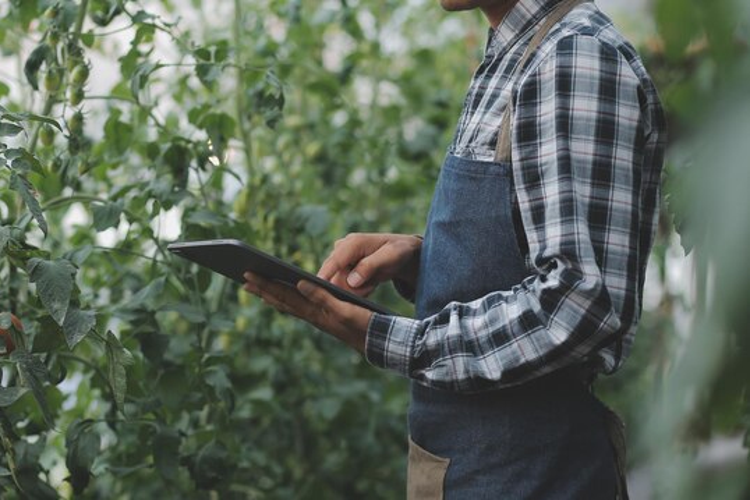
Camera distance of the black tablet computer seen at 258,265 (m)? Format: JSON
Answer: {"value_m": 1.775}
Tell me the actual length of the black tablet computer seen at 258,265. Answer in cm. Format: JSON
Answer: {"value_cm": 24.1}
